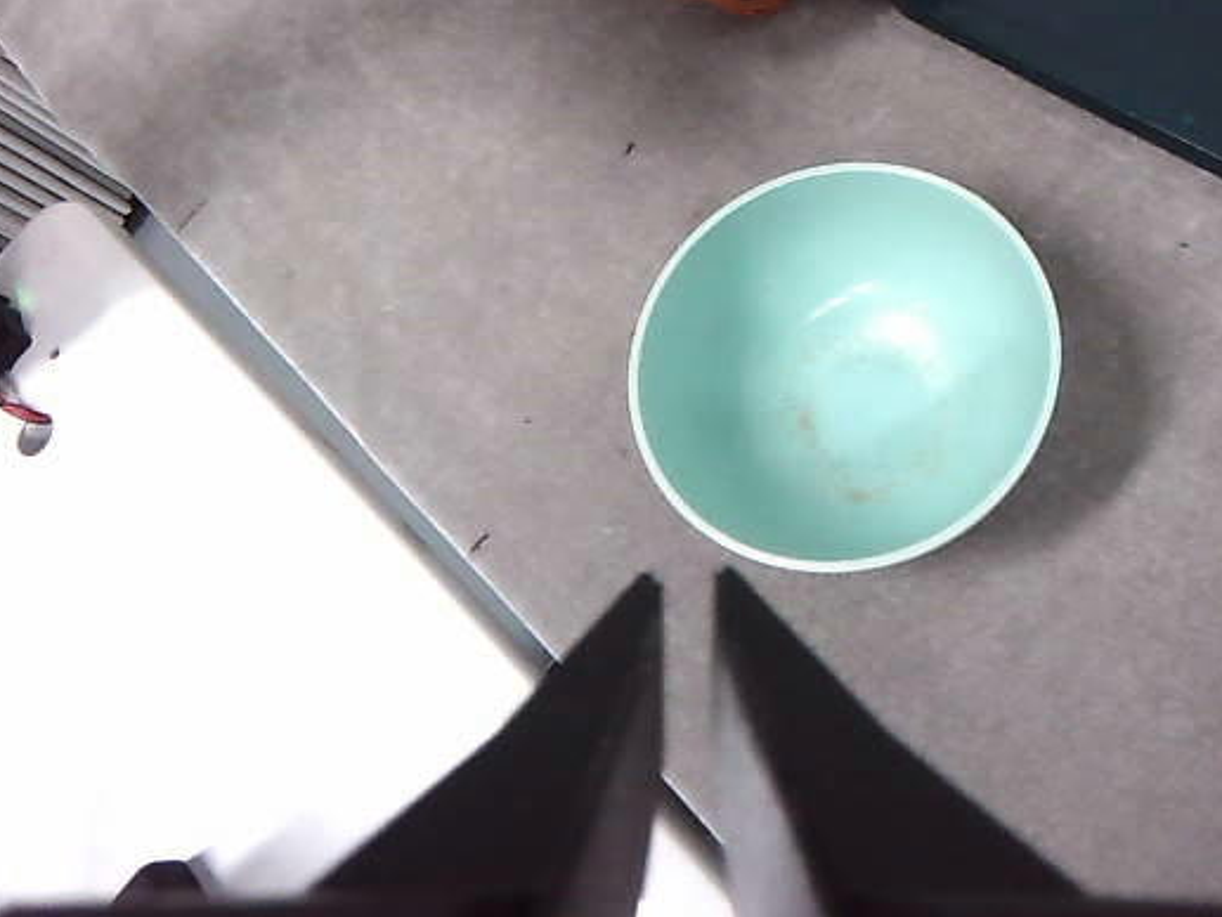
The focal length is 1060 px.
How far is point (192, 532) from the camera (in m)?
0.415
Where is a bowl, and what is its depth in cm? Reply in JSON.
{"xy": [845, 365], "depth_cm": 34.8}
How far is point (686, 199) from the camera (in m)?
0.393
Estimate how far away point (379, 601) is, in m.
0.378
